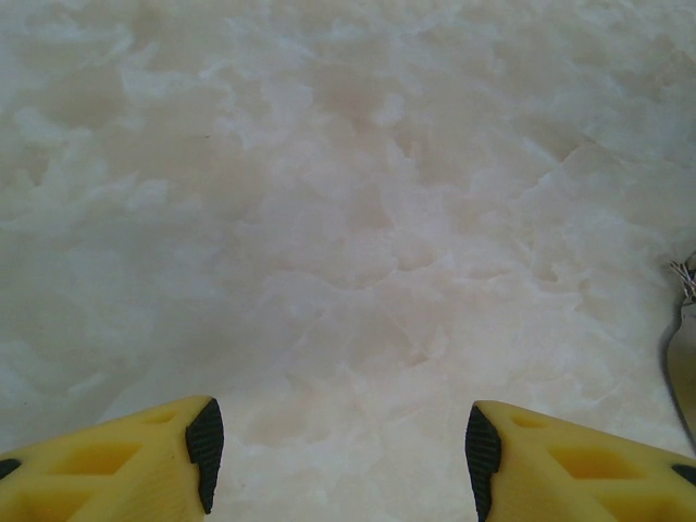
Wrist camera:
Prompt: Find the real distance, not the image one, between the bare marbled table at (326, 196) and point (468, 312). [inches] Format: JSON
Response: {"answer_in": 3.5}

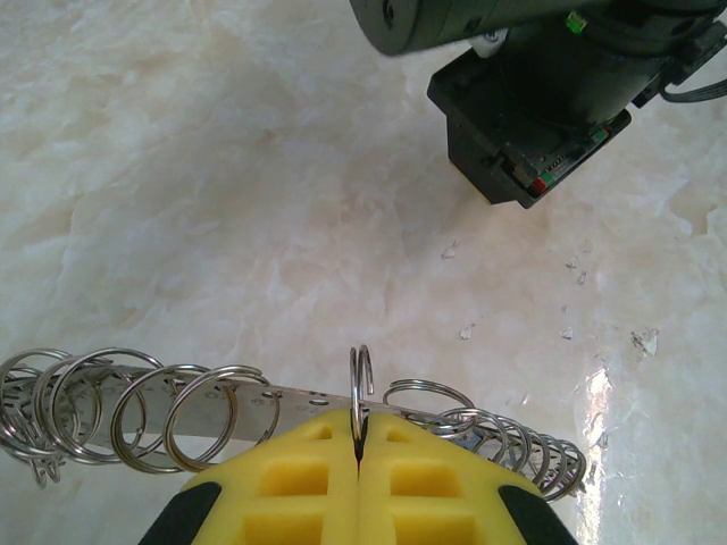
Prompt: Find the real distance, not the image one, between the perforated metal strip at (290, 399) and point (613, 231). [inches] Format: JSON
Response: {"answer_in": 9.6}

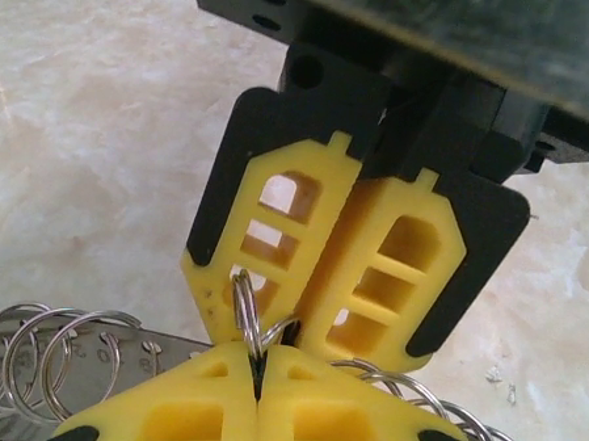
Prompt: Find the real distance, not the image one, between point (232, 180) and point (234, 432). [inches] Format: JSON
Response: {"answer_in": 1.9}

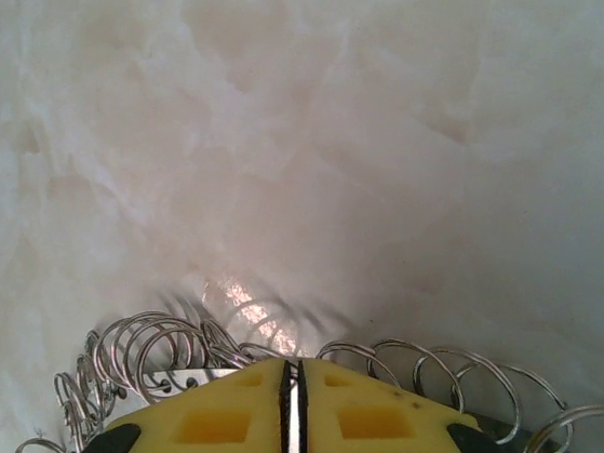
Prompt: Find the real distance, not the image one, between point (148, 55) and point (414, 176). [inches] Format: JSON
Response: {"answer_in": 3.5}

